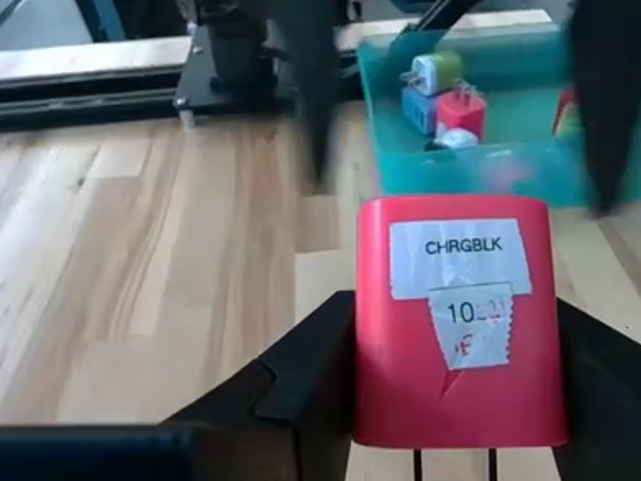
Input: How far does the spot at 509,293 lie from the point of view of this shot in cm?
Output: 7.7 centimetres
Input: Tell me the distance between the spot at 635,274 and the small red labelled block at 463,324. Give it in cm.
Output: 31.3 centimetres
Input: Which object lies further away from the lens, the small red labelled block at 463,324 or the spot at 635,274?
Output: the spot at 635,274
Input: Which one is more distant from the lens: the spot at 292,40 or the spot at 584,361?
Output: the spot at 292,40
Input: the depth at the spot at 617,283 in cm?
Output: 32.5 centimetres
